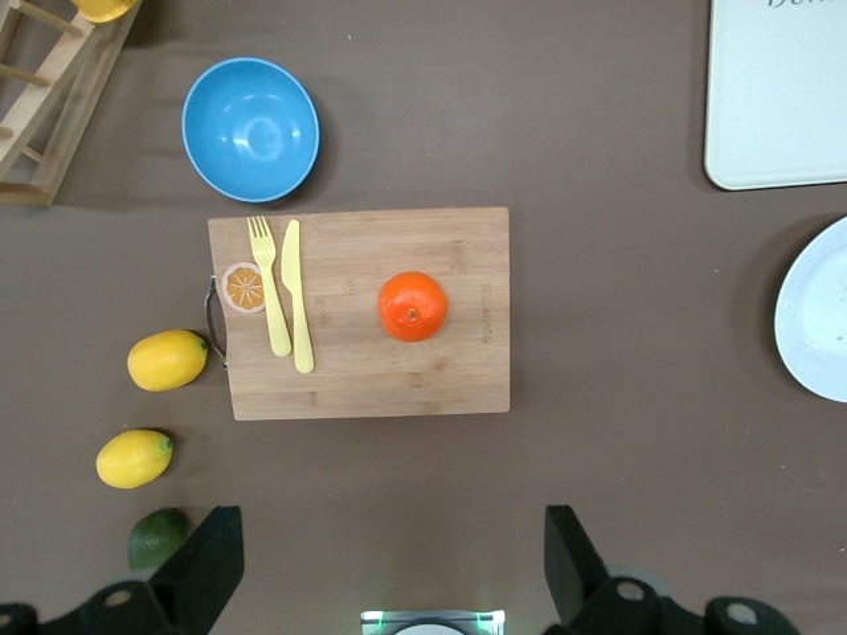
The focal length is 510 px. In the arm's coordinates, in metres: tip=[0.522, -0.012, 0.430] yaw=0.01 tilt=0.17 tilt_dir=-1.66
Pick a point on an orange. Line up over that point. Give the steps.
Orange: at (413, 300)
Going straight down, the gripper lands at: (423, 290)
Offset right in the image ≈ -0.010 m
Offset up in the image ≈ -0.010 m
Image right, in the arm's axes = (cos(yaw), sin(yaw)) = (cos(0.01), sin(0.01)) = (1.000, 0.010)
Image up, in the arm's axes = (-sin(yaw), cos(yaw)) = (-0.010, 1.000)
Move = offset right · image right + offset up · image up = -0.010 · (1.000, 0.010) + (-0.010) · (-0.010, 1.000) = (-0.010, -0.010) m
Target = tip + move = (0.522, -0.012) + (-0.010, -0.010) = (0.512, -0.022) m
Distance to move = √((-0.010)² + (-0.010)²) = 0.014 m
Already lined up (within 0.02 m)? 0.014 < 0.02, so yes
